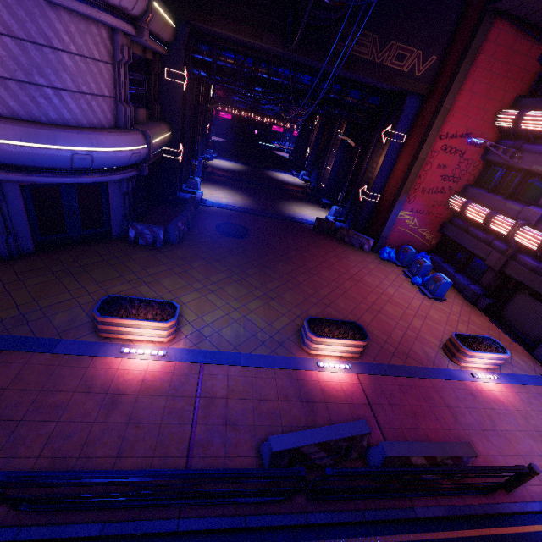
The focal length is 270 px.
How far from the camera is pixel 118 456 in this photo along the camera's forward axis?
5566 millimetres

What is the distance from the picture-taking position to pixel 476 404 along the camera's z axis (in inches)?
354

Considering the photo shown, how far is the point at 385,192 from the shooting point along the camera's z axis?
18344mm

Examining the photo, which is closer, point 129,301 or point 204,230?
point 129,301

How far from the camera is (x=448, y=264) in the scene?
1764 centimetres

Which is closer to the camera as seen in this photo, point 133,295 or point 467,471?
point 467,471

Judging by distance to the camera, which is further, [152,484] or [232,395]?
[232,395]

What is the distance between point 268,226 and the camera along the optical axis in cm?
1814

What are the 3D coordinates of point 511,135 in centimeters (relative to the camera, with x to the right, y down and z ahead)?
(1293, -729, 1454)

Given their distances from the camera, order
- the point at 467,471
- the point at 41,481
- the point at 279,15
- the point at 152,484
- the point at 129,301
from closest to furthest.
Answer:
1. the point at 41,481
2. the point at 152,484
3. the point at 467,471
4. the point at 129,301
5. the point at 279,15

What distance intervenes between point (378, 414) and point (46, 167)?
1254cm

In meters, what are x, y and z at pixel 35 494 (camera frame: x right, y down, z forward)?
(-3.83, 3.65, 4.42)

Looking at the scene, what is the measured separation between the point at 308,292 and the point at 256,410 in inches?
249

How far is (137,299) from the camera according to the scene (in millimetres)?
8391

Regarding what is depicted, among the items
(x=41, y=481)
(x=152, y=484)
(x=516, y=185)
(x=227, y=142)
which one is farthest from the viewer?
(x=227, y=142)

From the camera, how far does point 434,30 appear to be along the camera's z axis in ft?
46.4

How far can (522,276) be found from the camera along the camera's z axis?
13.0m

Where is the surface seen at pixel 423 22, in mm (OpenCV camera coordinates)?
(7862, -12783, 13938)

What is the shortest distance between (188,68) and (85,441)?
18.3 m

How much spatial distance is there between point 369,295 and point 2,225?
14926mm

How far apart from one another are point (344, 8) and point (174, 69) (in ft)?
27.9

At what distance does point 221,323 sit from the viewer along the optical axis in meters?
9.45

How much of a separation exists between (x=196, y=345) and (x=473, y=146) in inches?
720
